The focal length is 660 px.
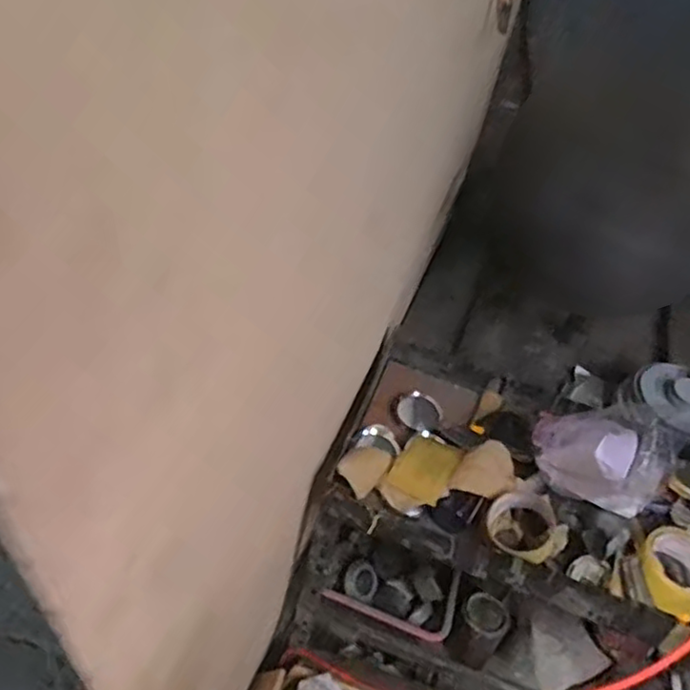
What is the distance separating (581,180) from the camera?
4.178 feet

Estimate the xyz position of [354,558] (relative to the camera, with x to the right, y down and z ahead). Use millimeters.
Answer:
(14, 338, 1039)

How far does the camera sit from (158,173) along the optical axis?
376 mm

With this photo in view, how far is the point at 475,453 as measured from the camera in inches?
34.94

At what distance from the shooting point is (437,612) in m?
1.040

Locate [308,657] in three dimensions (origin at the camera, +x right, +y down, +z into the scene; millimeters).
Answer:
(-65, 550, 1159)

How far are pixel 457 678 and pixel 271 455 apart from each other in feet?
1.906

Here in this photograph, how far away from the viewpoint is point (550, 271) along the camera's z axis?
52.38 inches

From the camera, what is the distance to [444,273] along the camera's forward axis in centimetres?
138.5

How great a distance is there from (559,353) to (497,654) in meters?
0.559

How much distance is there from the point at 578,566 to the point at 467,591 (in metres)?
0.264

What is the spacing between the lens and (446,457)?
884 millimetres

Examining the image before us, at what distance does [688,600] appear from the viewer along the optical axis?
808 millimetres

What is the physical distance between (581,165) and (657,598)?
800mm

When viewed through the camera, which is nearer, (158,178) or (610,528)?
(158,178)

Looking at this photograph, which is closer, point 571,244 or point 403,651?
point 403,651

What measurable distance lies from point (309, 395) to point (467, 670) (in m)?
0.589

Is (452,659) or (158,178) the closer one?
(158,178)

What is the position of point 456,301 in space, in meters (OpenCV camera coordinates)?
(0.227, -0.088, 1.333)

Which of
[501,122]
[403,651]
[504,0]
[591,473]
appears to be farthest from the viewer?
[501,122]

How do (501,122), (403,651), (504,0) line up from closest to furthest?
(504,0)
(403,651)
(501,122)

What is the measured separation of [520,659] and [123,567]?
3.009 ft

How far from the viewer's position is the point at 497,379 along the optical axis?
1034 mm
